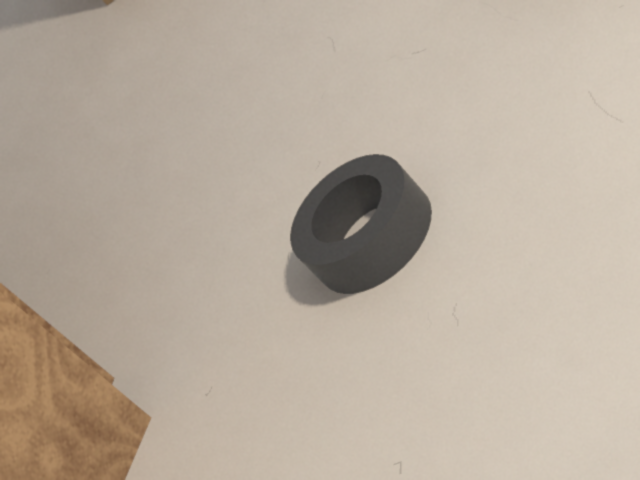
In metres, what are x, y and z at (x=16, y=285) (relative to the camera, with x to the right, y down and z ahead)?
(-0.143, 0.021, 0.745)

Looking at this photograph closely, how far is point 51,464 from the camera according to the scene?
1.892 ft

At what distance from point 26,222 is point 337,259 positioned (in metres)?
0.25

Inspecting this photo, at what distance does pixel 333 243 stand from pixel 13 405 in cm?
13.0

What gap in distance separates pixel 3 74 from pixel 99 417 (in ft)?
1.18

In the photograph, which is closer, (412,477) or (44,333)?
(412,477)

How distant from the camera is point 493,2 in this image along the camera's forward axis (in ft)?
2.14

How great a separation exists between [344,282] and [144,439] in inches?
4.02

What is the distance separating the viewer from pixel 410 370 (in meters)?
0.55

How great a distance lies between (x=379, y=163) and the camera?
0.60m

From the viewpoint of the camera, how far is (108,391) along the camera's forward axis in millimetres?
602

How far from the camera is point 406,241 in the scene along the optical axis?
57.8 cm

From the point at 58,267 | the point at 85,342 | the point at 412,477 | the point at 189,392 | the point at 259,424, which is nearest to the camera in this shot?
the point at 412,477

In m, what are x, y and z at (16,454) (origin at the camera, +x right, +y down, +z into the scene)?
(-0.109, 0.077, 0.565)

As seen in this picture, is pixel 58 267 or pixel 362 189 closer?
pixel 362 189

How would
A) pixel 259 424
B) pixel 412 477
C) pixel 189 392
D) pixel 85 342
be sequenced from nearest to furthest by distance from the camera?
pixel 412 477, pixel 259 424, pixel 189 392, pixel 85 342

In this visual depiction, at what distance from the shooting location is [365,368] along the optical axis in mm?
560

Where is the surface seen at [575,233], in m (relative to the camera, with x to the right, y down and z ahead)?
(0.087, -0.002, 0.538)

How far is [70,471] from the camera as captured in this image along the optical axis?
58.3cm

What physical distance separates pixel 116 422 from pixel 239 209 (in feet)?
0.38

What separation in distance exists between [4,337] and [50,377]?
0.03 m

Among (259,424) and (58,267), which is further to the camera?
(58,267)

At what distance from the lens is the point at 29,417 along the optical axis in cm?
57.2
